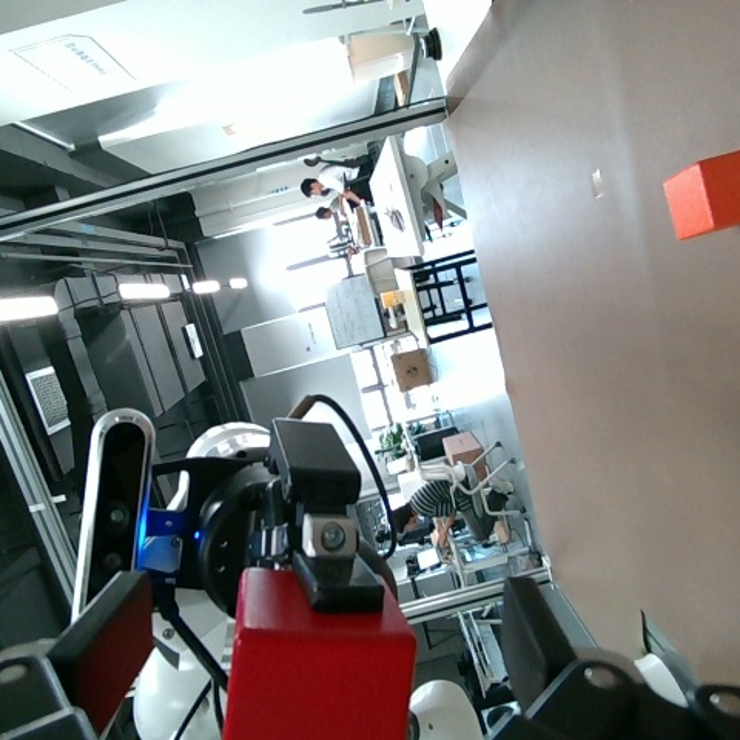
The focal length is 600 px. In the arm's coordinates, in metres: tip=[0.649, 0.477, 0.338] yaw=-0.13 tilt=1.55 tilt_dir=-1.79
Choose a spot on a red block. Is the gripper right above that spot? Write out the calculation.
Red block: at (723, 191)
Going straight down, the gripper lands at: (333, 589)
Error right in the picture ≈ -0.105 m, after correcting for the viewing angle (in raw pixels, the point is right of the landing spot)
Error up in the picture ≈ -0.263 m, after correcting for the viewing angle (in raw pixels, the point is above the landing spot)
Picture right, in the arm's axes = (cos(yaw), sin(yaw)) = (cos(-0.13), sin(-0.13)) = (0.992, -0.130)
Picture up, in the arm's axes = (-sin(yaw), cos(yaw)) = (0.130, 0.992)
Move = error right × picture right + error up × picture up = -0.105 × (0.992, -0.130) + (-0.263) × (0.130, 0.992) = (-0.138, -0.247) m
Goal = tip + move = (0.649, 0.477) + (-0.138, -0.247) = (0.511, 0.230) m
Length of the move = √((-0.138)² + (-0.247)²) = 0.283 m
Lined up (within 0.02 m)? 0.283 ≥ 0.02, so no
